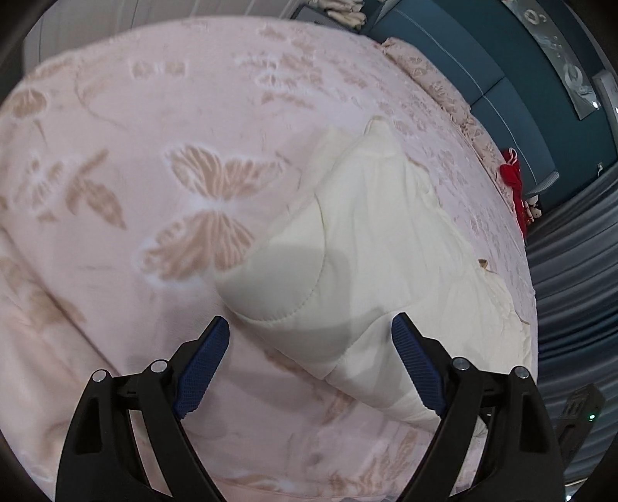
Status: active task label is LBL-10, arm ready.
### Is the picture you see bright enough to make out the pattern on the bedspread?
Yes, it's well lit

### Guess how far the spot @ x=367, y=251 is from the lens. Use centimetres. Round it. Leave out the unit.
13

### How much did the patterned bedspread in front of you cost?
Can't tell from the photo

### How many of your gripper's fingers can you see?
Two gripper fingers are visible.

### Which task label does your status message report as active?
LBL-10

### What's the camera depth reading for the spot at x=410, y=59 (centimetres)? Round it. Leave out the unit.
92

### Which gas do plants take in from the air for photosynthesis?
Carbon dioxide

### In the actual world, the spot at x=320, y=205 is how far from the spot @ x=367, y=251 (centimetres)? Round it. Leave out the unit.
4

